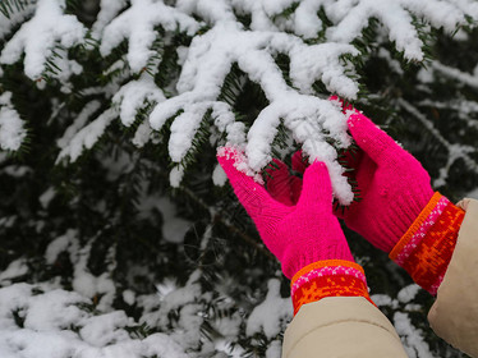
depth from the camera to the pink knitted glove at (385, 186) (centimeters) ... 60.7
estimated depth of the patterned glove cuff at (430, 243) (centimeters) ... 60.4
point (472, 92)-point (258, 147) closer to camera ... point (258, 147)
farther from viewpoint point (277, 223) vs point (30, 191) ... point (30, 191)
